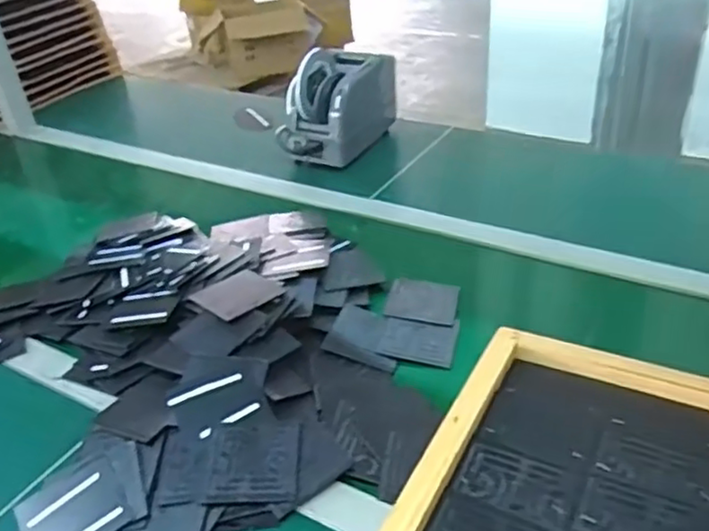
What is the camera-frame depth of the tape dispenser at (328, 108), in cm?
112.1
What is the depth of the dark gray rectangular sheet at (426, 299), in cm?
77.1
